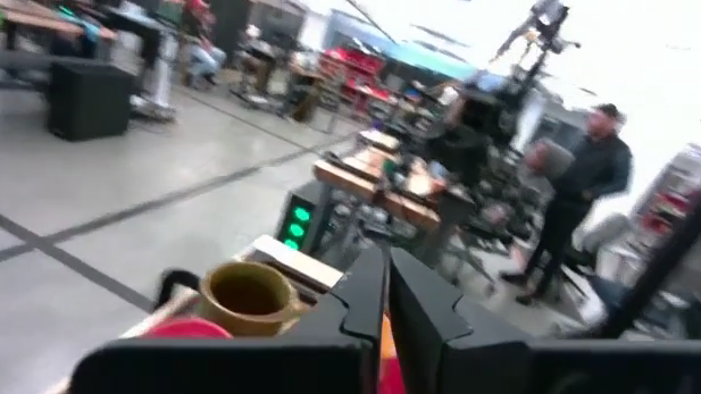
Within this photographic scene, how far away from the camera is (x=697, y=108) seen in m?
3.977

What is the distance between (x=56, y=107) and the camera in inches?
112.13

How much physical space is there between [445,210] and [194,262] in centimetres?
145.7

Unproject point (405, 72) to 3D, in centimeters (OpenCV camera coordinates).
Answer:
(79.0, -181.1, 533.9)

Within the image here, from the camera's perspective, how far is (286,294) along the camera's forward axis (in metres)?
0.429

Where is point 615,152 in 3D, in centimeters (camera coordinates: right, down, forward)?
(214.7, -36.0, 292.5)

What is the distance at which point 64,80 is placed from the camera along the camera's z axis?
2761mm

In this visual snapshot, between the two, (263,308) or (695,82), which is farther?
(695,82)

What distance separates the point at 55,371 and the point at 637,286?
1777 mm

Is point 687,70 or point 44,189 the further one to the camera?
point 687,70

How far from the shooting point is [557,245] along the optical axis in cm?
314.6

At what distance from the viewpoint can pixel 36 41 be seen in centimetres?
294.3

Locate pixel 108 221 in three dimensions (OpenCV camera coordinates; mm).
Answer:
(-1463, 151, 2228)

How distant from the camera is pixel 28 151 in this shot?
2.619 m

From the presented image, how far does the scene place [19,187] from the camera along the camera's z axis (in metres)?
2.220

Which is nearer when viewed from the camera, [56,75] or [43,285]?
[43,285]

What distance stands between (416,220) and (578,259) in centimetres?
242.7

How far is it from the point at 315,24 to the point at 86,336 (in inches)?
198.15

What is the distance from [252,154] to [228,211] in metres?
1.468

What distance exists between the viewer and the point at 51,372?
131.7cm

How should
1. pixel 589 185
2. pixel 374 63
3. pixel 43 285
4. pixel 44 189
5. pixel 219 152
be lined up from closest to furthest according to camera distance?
pixel 43 285
pixel 44 189
pixel 589 185
pixel 219 152
pixel 374 63

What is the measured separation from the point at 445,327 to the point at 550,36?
190.4 cm

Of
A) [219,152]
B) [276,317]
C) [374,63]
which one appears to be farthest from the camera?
[374,63]
